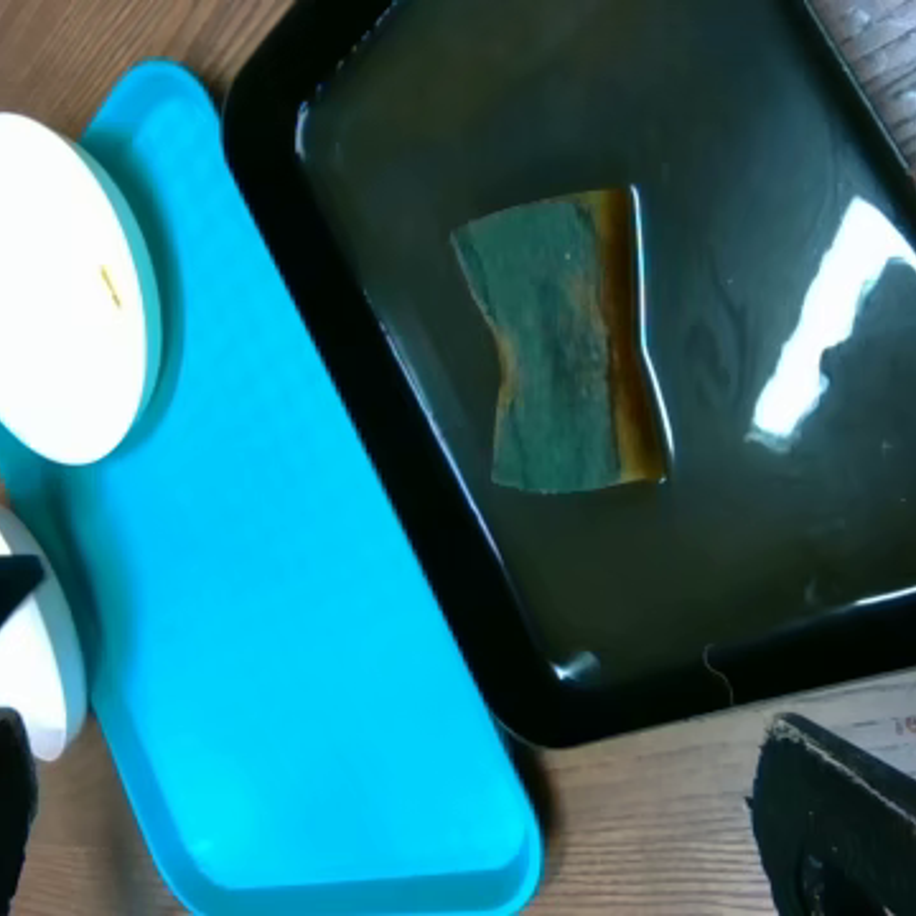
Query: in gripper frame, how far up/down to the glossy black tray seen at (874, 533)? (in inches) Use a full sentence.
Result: The up/down move of the end effector in its own frame that lines it up with the glossy black tray seen at (874, 533) is 1.9 inches down.
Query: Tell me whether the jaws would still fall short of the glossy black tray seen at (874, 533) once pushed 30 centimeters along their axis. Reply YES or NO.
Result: NO.
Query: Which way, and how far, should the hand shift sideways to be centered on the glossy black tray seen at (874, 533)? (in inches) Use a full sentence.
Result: Compared with the fingertips, the glossy black tray seen at (874, 533) sits off to the side by 5.5 inches right.
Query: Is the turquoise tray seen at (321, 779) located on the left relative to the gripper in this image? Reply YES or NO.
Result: YES.
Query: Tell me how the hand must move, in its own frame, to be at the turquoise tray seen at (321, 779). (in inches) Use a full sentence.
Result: The hand-frame displacement from the fingertips to the turquoise tray seen at (321, 779) is 1.4 inches left, 9.9 inches down and 9.4 inches forward.
